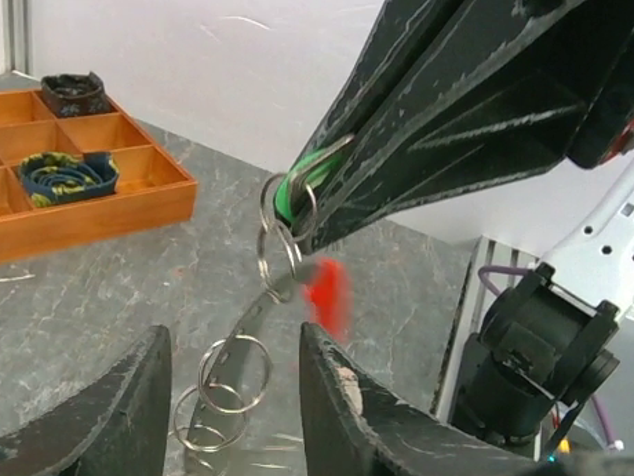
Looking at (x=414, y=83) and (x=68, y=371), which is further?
(x=68, y=371)

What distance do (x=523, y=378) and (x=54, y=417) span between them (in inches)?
17.04

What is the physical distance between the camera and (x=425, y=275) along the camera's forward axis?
68.9cm

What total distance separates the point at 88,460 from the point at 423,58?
11.0 cm

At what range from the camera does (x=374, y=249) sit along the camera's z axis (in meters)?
0.708

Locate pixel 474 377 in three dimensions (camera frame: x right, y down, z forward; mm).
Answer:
(130, 117, 513)

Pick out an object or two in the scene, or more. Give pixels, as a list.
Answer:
- red key (325, 293)
- keyring (279, 255)

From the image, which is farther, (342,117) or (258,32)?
(258,32)

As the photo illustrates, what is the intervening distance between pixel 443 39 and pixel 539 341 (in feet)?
1.114

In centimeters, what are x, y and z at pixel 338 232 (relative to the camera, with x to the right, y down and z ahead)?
(0.5, -0.1, 16.4)

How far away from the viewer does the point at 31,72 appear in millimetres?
882

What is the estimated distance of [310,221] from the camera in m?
0.156

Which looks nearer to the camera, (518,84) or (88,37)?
(518,84)

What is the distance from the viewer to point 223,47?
2.539ft

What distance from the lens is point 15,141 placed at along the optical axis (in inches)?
25.06

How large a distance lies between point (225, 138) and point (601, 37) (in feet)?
2.359

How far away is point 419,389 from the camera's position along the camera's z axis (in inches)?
21.19

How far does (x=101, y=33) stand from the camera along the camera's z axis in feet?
2.695
